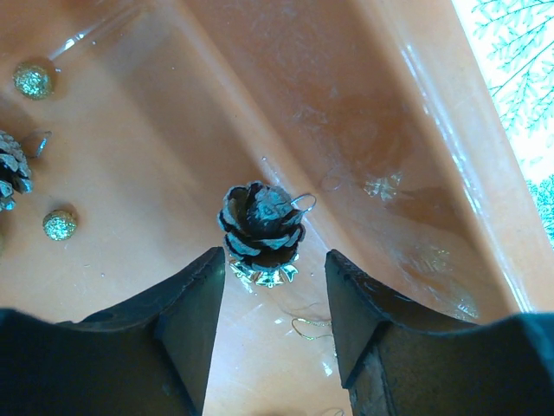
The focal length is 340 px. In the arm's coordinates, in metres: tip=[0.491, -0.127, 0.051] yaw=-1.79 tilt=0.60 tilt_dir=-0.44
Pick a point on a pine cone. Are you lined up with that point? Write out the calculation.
Pine cone: at (258, 218)
Going straight down, the gripper lands at: (273, 255)
Error right in the image ≈ -0.007 m
Error up in the image ≈ 0.020 m
Image right, in the arm's axes = (cos(yaw), sin(yaw)) = (cos(-1.79), sin(-1.79)) = (-0.217, -0.976)
Image up, in the arm's axes = (-sin(yaw), cos(yaw)) = (0.976, -0.217)
Move = error right × image right + error up × image up = -0.007 × (-0.217, -0.976) + 0.020 × (0.976, -0.217) = (0.021, 0.002) m
Target = tip + move = (0.491, -0.127) + (0.021, 0.002) = (0.512, -0.125) m
Distance to move = √(0.021² + 0.002²) = 0.021 m
Lined up (within 0.02 m)? 0.021 ≥ 0.02, so no
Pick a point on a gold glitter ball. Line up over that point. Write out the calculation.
Gold glitter ball: at (58, 224)
Going straight down, the gripper lands at: (273, 255)
Error right in the image ≈ -0.096 m
Error up in the image ≈ 0.010 m
Image right, in the arm's axes = (cos(yaw), sin(yaw)) = (cos(-1.79), sin(-1.79)) = (-0.217, -0.976)
Image up, in the arm's axes = (-sin(yaw), cos(yaw)) = (0.976, -0.217)
Move = error right × image right + error up × image up = -0.096 × (-0.217, -0.976) + 0.010 × (0.976, -0.217) = (0.031, 0.092) m
Target = tip + move = (0.491, -0.127) + (0.031, 0.092) = (0.522, -0.035) m
Distance to move = √(0.031² + 0.092²) = 0.097 m
Lined up before moving (within 0.02 m)? 0.097 ≥ 0.02, so no
